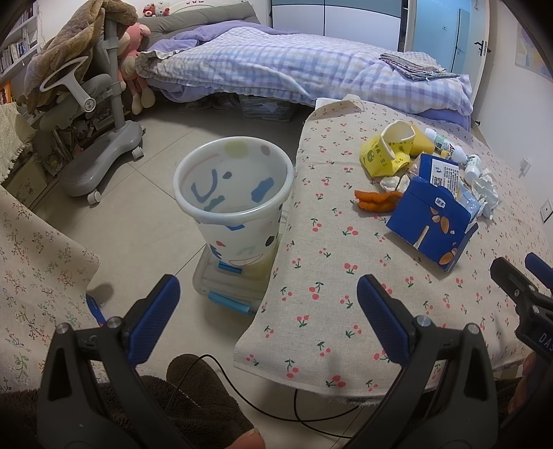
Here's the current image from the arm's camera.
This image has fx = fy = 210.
Which is the more distant of the point at column 99, row 300 and the point at column 185, row 140? Farther: the point at column 185, row 140
If I'm looking through this camera, how far away is the blue carton seen at column 432, row 225? Depth: 18.0 cm.
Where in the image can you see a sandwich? I can't see the sandwich here.
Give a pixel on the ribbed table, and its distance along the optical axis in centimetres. I don't see any ribbed table in this image.
Quick one: depth of the table seen at column 311, row 276? Roughly 20.1 cm.
which one closer to camera, the point at column 228, row 110 or the point at column 213, row 131? Looks like the point at column 213, row 131.
